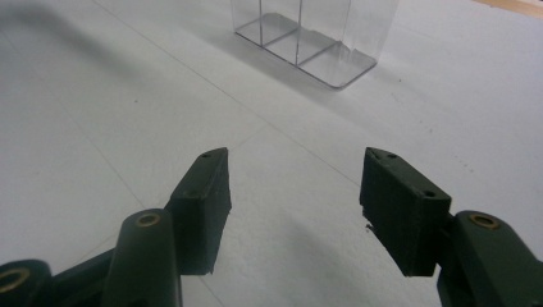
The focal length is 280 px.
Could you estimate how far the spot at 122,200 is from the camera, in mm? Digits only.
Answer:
153
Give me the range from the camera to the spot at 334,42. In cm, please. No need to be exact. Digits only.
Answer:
19
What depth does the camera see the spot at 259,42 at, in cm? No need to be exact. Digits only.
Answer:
25
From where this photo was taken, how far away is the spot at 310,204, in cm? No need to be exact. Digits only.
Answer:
15
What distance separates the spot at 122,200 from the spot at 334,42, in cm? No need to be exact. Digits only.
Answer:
17
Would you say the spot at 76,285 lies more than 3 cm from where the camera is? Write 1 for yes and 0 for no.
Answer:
1
